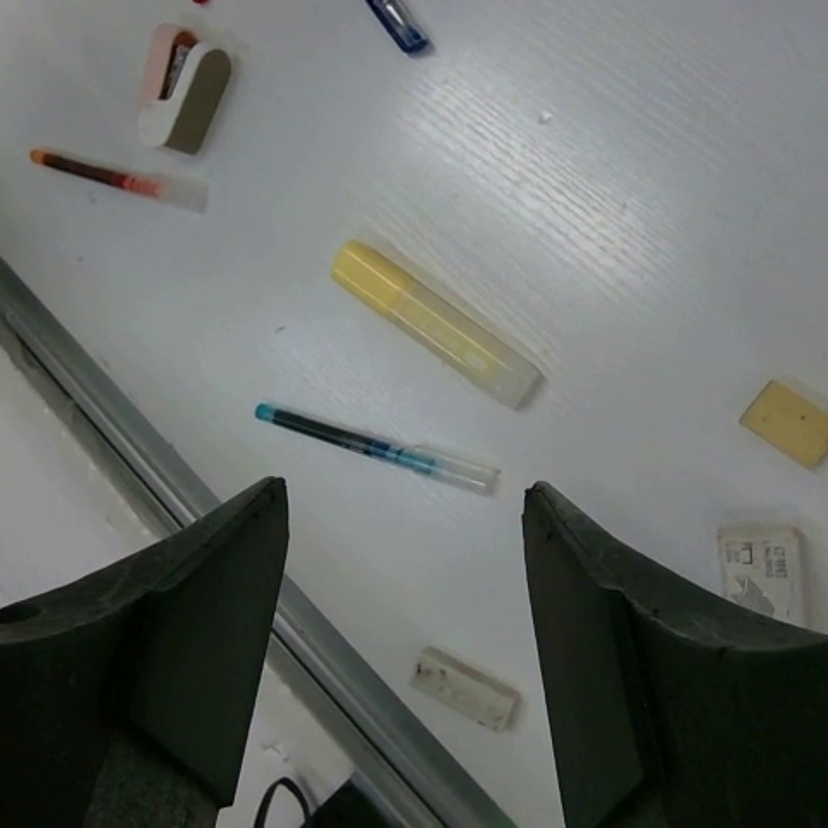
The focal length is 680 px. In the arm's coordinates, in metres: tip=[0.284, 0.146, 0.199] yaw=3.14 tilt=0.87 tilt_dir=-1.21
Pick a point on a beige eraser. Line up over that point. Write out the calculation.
Beige eraser: pixel (784, 418)
Going straight down, the gripper lands at: (572, 423)
Offset right in the picture ≈ 0.088 m
Offset up in the picture ≈ 0.006 m
Picture right, in the arm's axes = (cos(yaw), sin(yaw)) = (cos(3.14), sin(3.14)) = (-1.000, 0.002)
Picture up, in the arm's axes = (-sin(yaw), cos(yaw)) = (-0.002, -1.000)
Move = offset right × picture right + offset up × picture up = 0.088 × (-1.000, 0.002) + 0.006 × (-0.002, -1.000) = (-0.088, -0.006) m
New position = tip + move = (0.284, 0.146) + (-0.088, -0.006) = (0.196, 0.140) m
Distance to move = √((-0.088)² + (-0.006)²) = 0.088 m
Already lined up (within 0.02 m)? 0.088 ≥ 0.02, so no
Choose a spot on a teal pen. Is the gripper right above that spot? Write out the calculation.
Teal pen: pixel (426, 461)
Going straight down, the gripper lands at: (572, 423)
Offset right in the picture ≈ -0.072 m
Offset up in the picture ≈ -0.022 m
Picture right, in the arm's axes = (cos(yaw), sin(yaw)) = (cos(3.14), sin(3.14)) = (-1.000, 0.002)
Picture up, in the arm's axes = (-sin(yaw), cos(yaw)) = (-0.002, -1.000)
Move = offset right × picture right + offset up × picture up = -0.072 × (-1.000, 0.002) + (-0.022) × (-0.002, -1.000) = (0.072, 0.022) m
New position = tip + move = (0.284, 0.146) + (0.072, 0.022) = (0.356, 0.168) m
Distance to move = √(0.072² + 0.022²) = 0.075 m
Lined up (within 0.02 m)? 0.075 ≥ 0.02, so no
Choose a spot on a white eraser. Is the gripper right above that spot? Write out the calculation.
White eraser: pixel (442, 677)
Going straight down, the gripper lands at: (572, 423)
Offset right in the picture ≈ -0.062 m
Offset up in the picture ≈ -0.133 m
Picture right, in the arm's axes = (cos(yaw), sin(yaw)) = (cos(3.14), sin(3.14)) = (-1.000, 0.002)
Picture up, in the arm's axes = (-sin(yaw), cos(yaw)) = (-0.002, -1.000)
Move = offset right × picture right + offset up × picture up = -0.062 × (-1.000, 0.002) + (-0.133) × (-0.002, -1.000) = (0.062, 0.133) m
New position = tip + move = (0.284, 0.146) + (0.062, 0.133) = (0.346, 0.279) m
Distance to move = √(0.062² + 0.133²) = 0.147 m
Lined up (within 0.02 m)? 0.147 ≥ 0.02, so no
